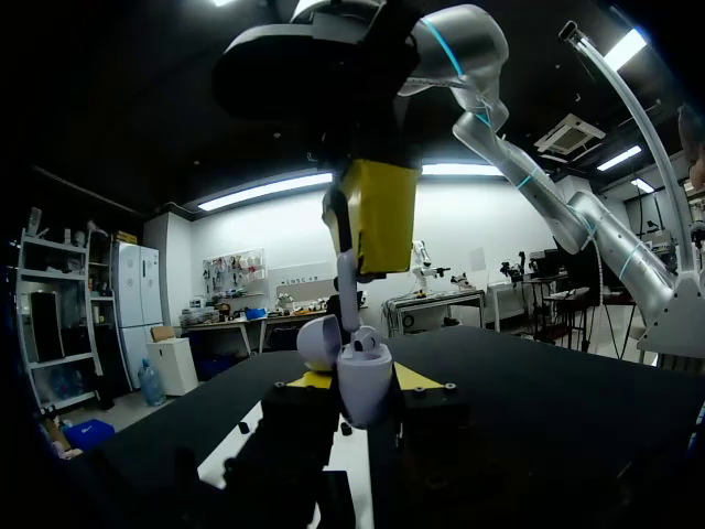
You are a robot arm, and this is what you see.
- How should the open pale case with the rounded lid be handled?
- Gently, without straining the hinge.
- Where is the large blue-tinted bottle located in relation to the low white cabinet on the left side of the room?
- The bottle is on the floor next to the low white cabinet.
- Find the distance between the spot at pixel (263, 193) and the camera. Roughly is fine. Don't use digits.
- ten feet
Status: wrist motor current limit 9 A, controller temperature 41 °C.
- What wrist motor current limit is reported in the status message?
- The reported wrist motor current limit is 9 A.
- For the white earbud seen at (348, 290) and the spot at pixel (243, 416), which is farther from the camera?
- the spot at pixel (243, 416)
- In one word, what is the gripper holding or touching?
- Earbud
